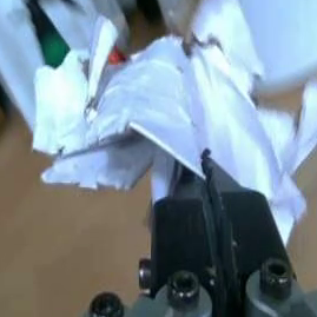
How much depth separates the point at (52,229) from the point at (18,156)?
approx. 0.161 m
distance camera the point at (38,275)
approx. 0.539 m
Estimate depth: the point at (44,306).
approx. 0.502 m
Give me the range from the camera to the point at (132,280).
approx. 0.468 m
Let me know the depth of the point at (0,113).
approx. 0.837 m
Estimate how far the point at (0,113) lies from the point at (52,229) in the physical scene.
approx. 0.348 m
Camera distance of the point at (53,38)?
approx. 0.584 m
